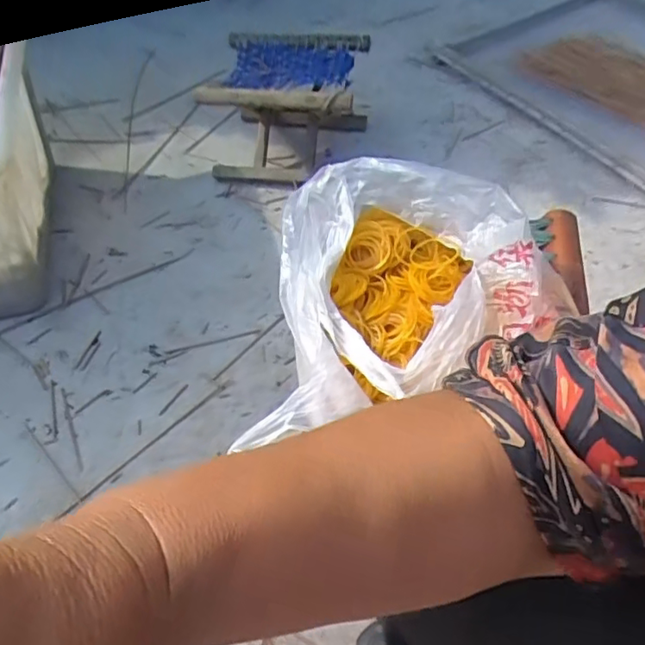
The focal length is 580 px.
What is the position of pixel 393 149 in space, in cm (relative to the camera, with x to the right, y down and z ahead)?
(15.6, -38.0, 128.4)

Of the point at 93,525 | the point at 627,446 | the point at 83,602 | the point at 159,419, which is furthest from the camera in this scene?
the point at 159,419

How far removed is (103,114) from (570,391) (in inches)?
53.01

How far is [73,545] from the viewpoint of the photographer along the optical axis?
13.8cm

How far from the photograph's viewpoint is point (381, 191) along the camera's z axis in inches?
22.29

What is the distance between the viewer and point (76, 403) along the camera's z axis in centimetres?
86.3

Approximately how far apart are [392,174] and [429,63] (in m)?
1.024

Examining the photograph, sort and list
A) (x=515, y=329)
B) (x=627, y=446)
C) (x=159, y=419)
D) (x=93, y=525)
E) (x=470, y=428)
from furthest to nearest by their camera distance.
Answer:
1. (x=159, y=419)
2. (x=515, y=329)
3. (x=470, y=428)
4. (x=627, y=446)
5. (x=93, y=525)

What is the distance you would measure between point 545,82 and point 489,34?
222 millimetres

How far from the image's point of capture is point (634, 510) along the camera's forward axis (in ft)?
0.668

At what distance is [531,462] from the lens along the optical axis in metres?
0.217

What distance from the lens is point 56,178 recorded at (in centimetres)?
116.7

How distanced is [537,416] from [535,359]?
0.116ft

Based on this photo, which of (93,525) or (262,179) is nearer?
(93,525)

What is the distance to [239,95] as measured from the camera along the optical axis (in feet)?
3.341

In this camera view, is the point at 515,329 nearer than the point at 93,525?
No

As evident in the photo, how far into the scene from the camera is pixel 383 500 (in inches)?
7.57

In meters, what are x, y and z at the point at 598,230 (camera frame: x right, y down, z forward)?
(0.494, -0.164, 1.045)

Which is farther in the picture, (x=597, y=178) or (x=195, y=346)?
(x=597, y=178)

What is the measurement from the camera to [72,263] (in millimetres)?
1024

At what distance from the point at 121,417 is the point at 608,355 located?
759 millimetres

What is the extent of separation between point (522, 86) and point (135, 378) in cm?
104.9

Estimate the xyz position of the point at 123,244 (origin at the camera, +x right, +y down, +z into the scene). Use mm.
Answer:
(-357, -140, 1049)
